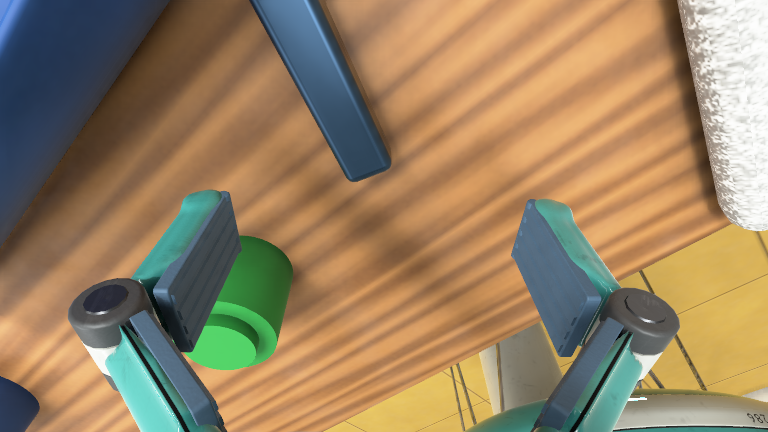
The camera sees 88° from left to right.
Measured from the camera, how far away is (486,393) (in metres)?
1.80

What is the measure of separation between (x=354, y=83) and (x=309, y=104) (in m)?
0.02

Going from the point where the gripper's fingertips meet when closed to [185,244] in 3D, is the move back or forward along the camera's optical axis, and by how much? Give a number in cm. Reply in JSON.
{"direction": "back", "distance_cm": 3.2}

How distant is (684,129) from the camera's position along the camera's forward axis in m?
0.21

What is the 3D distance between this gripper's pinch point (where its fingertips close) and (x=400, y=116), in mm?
90

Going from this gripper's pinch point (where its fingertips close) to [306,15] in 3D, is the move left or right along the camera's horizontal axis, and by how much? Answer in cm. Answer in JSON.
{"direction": "left", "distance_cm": 2.9}

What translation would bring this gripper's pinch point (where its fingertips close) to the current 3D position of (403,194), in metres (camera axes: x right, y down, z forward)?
(0.013, -0.015, 0.099)

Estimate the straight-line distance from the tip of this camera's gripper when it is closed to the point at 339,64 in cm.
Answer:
7.8

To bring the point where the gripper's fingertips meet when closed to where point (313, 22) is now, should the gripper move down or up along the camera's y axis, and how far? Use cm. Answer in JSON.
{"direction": "up", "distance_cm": 8.1}

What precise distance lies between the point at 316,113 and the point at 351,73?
2.4cm

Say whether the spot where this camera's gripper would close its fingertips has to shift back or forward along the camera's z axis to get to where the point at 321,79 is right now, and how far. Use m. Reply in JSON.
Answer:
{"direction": "forward", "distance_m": 0.038}

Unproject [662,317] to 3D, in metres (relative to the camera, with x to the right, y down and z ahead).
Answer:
(0.063, 0.023, 0.089)

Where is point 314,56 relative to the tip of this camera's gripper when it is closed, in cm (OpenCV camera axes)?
(-2.8, -7.0, 3.2)

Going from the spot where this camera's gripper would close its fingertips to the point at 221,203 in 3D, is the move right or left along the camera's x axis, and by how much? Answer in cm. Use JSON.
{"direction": "left", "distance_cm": 4.8}

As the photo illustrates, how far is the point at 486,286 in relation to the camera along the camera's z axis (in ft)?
0.93

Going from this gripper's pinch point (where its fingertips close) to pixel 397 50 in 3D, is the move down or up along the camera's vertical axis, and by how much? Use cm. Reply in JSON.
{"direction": "up", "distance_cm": 8.1}

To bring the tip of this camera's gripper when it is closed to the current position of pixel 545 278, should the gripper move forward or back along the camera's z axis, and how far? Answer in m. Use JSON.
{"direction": "back", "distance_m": 0.019}

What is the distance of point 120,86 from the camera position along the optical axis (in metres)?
0.20

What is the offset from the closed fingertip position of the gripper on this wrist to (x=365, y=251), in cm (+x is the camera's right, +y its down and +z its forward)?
(-1.1, 2.1, 12.5)

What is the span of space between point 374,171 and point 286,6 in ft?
0.27
